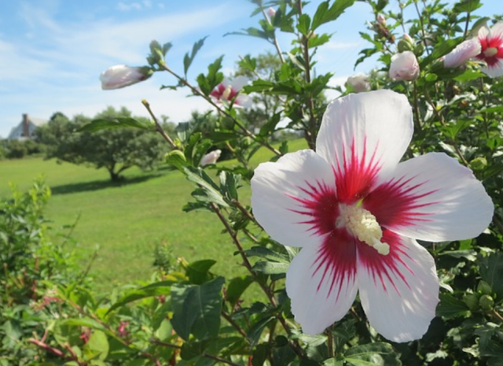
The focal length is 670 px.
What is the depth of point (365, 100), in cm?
40.7
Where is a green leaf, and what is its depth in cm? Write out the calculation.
Location: (115, 124)
Endpoints: (77, 129), (153, 123)
Apparent size = sqrt((153 - 77)^2 + (129 - 123)^2) = 76 px
Actual size ≈ 5.0 cm
Distance = focal length * actual size / apparent size = 670 * 5.0 / 76 = 44.1 cm
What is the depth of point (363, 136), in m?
0.408
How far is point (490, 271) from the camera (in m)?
0.427
